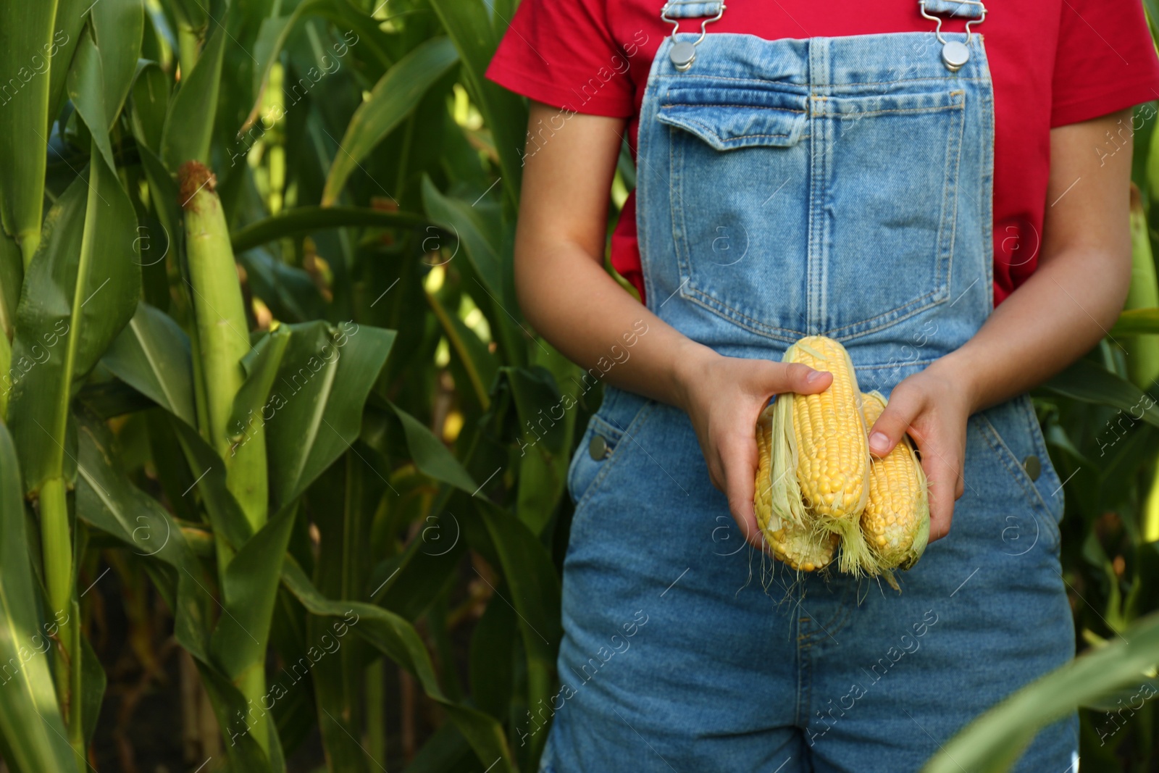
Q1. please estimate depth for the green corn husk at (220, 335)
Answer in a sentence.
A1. I'd say 1.089 metres.

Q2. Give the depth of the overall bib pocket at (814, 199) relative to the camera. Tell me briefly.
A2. Depth: 0.923 metres.

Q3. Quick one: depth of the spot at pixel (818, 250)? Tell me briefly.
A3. Roughly 0.922 metres.

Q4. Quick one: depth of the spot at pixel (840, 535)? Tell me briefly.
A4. About 0.833 metres from the camera.

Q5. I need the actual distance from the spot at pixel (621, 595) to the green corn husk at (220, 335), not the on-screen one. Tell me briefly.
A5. About 0.397 metres apart.

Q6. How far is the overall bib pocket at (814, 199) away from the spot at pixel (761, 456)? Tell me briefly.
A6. Around 0.197 metres.

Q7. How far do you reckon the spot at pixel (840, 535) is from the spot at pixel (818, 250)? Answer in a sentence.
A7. The distance is about 0.208 metres.

